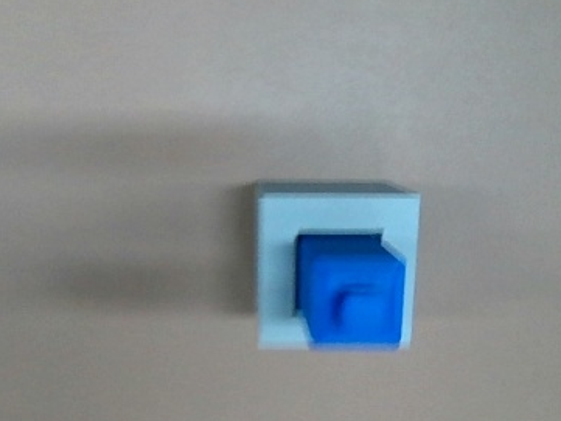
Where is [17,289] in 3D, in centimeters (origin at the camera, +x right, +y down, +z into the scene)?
(-19.3, 5.8, 42.3)

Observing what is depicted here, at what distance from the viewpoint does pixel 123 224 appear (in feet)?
1.39

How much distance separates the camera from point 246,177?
1.392ft

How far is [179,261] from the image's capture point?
42.8 cm

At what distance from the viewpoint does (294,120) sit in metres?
0.42

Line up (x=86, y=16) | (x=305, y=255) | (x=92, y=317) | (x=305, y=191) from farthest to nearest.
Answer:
(x=92, y=317) > (x=86, y=16) > (x=305, y=191) > (x=305, y=255)

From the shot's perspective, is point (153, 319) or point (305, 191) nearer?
point (305, 191)

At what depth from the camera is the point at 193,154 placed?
0.42 metres

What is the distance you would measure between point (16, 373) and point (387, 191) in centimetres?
30.2

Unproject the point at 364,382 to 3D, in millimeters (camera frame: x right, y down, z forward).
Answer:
(63, 130, 452)

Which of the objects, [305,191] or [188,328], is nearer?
[305,191]

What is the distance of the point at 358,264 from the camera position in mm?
303

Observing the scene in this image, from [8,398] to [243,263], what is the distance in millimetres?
209

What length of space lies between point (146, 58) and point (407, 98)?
0.18m

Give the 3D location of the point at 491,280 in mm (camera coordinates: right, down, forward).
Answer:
(153, 51, 447)

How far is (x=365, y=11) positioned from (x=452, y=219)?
0.16 meters

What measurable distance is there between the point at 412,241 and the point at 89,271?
0.745 ft

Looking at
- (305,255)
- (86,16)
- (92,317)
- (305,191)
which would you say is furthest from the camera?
(92,317)

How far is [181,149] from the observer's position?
419 millimetres

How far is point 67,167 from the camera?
414mm

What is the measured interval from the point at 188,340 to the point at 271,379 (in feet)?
0.23

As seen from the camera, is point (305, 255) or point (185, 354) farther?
point (185, 354)

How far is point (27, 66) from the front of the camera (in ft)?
1.32
